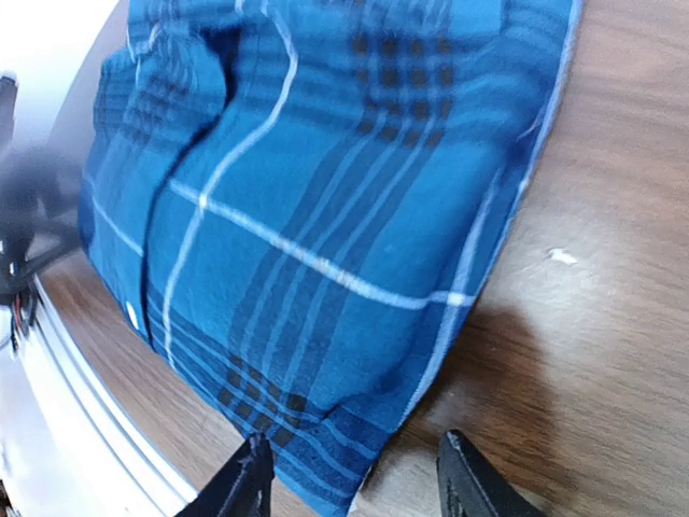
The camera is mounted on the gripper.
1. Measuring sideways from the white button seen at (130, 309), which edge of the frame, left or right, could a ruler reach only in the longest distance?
right
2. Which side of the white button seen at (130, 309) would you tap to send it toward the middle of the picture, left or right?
left
